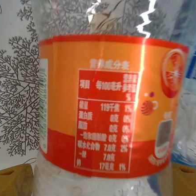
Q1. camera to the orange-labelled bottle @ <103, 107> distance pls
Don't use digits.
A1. forty-nine millimetres

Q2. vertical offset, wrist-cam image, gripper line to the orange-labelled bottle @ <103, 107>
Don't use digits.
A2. up by fifty millimetres

